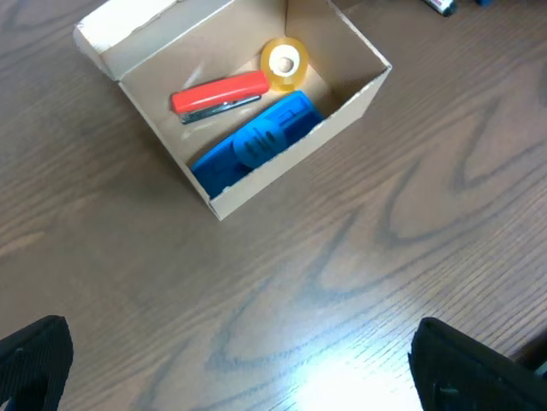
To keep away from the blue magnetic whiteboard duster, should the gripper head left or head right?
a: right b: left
b

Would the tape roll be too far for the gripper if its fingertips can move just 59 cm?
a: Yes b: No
b

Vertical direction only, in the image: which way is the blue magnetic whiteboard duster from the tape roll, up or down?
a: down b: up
a

